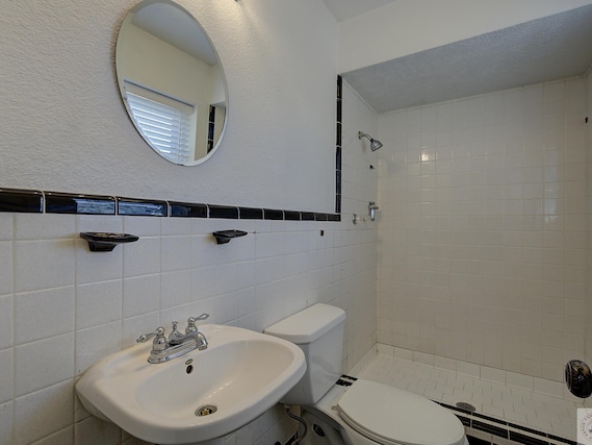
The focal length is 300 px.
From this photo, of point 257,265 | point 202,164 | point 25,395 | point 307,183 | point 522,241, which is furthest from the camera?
point 522,241

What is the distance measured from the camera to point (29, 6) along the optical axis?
677 mm

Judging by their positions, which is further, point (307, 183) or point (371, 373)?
point (371, 373)

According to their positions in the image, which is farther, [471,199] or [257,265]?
[471,199]

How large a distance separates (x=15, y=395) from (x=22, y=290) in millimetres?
229

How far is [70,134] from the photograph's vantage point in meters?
0.74

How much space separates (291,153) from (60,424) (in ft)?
4.35

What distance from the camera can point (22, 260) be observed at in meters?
0.65

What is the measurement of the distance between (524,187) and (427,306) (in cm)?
115

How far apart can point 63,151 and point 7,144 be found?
4.2 inches

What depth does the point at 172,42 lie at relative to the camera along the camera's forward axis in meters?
1.02

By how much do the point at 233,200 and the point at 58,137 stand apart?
605 millimetres

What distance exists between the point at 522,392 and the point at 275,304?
6.47ft

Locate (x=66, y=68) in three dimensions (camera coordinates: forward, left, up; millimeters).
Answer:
(736, 574, 384)

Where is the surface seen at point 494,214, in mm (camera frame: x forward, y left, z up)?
(2344, -1492, 62)

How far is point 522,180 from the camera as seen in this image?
227 cm

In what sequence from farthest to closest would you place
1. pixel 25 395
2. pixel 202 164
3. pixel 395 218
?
pixel 395 218, pixel 202 164, pixel 25 395

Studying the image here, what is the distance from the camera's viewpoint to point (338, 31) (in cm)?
206

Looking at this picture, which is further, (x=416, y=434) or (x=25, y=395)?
(x=416, y=434)

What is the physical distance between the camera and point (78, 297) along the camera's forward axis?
75cm

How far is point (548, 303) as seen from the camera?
2.18 m

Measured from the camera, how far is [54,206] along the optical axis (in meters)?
0.71

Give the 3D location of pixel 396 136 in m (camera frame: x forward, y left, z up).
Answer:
(2.71, -0.89, 0.76)
